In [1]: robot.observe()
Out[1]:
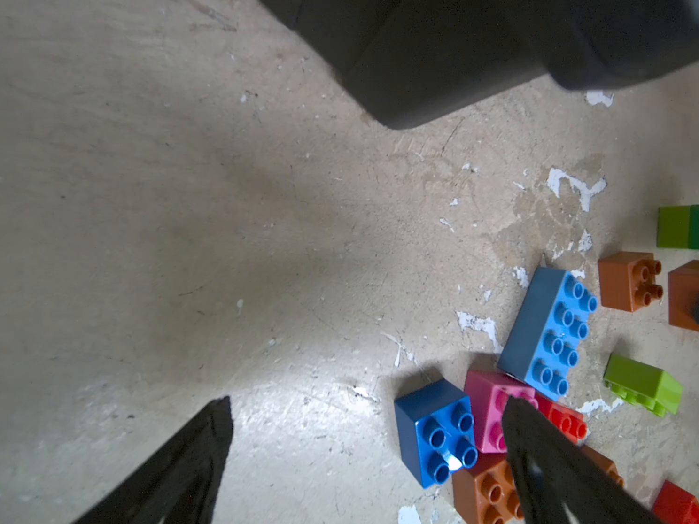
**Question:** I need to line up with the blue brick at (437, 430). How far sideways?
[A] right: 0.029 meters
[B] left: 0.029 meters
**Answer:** [A]

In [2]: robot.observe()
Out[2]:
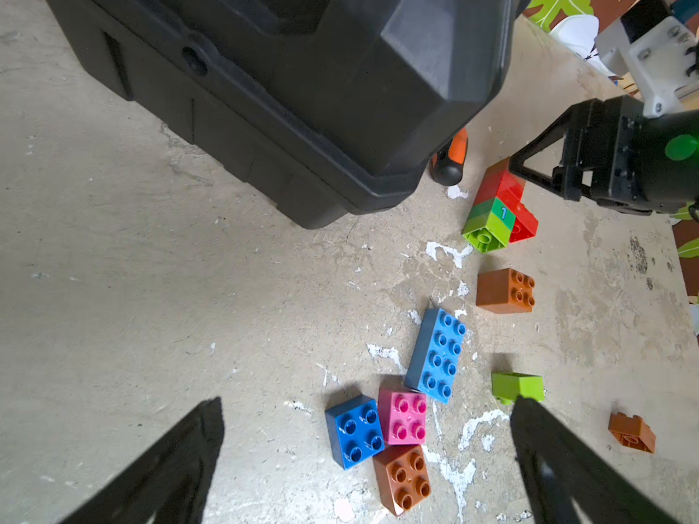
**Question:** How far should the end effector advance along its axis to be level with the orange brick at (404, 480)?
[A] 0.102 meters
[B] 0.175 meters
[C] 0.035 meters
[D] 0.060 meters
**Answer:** [D]

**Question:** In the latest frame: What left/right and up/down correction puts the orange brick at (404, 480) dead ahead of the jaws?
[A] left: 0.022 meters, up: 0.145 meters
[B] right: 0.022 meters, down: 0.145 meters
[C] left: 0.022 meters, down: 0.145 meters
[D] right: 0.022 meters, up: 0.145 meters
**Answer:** [B]

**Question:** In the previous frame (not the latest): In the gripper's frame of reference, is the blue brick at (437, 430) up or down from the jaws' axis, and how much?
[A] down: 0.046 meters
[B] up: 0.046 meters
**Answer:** [A]

